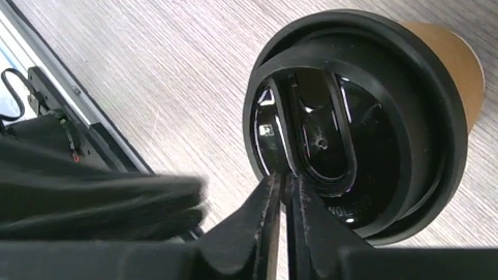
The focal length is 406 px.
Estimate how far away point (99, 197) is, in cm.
9.7
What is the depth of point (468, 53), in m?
0.191
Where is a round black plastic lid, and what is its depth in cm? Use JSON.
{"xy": [404, 148], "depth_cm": 11.7}
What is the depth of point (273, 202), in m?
0.116
